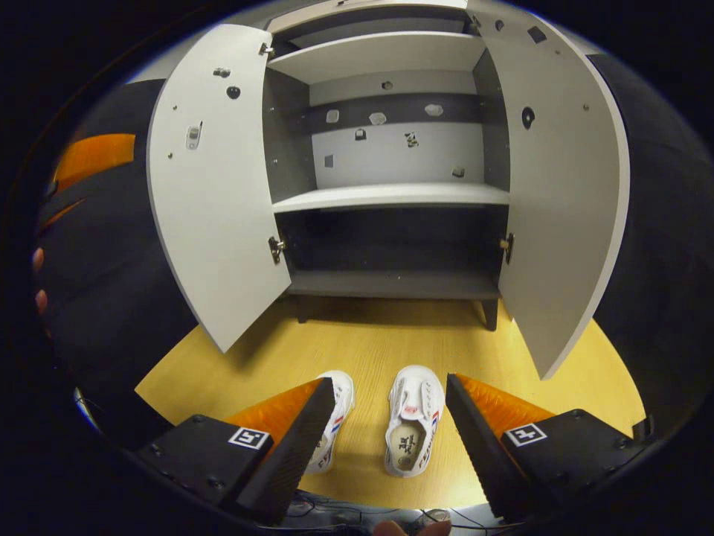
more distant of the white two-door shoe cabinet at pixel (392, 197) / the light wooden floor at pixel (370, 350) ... light wooden floor
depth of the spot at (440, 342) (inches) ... 18.5
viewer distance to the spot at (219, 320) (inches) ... 13.0
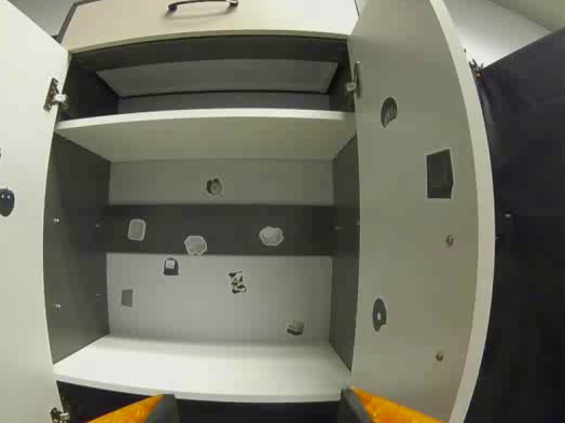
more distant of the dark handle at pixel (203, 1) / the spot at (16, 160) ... dark handle at pixel (203, 1)
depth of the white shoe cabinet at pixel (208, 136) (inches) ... 22.7
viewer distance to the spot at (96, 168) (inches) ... 25.2
